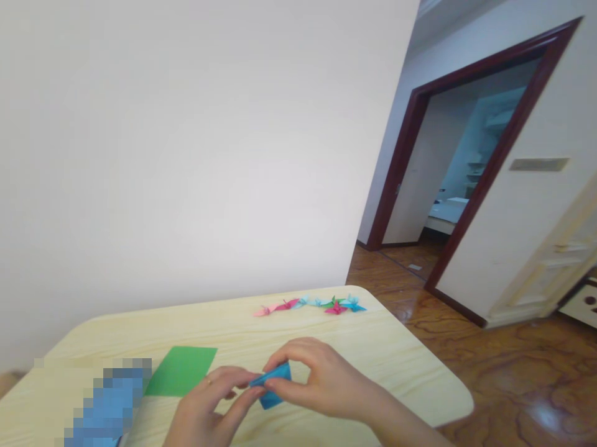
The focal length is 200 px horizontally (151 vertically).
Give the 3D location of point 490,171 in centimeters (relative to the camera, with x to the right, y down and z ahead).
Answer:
(116.8, -42.4, 125.5)

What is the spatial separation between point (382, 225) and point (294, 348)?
7.820ft

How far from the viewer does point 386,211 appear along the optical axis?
2.311 meters

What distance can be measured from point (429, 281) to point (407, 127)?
1.858 meters

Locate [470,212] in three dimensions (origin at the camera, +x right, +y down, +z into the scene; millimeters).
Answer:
(1180, -97, 1405)

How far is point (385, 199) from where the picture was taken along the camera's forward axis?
88.76 inches

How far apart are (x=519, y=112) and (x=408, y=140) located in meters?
0.894

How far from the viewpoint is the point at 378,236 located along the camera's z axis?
96.24 inches

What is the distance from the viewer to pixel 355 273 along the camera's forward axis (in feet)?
6.277

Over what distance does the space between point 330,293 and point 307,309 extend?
0.320ft

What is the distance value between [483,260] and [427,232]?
153.2 cm

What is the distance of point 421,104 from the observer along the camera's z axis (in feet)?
5.938

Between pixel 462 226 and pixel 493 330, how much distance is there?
0.884 metres

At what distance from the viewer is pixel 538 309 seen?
1366 mm

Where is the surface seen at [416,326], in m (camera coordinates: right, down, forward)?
(0.743, 0.873, 1.266)

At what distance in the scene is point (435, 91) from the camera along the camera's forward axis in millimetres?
1762

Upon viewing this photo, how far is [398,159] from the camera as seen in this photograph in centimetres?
209.2

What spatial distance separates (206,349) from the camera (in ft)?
1.362
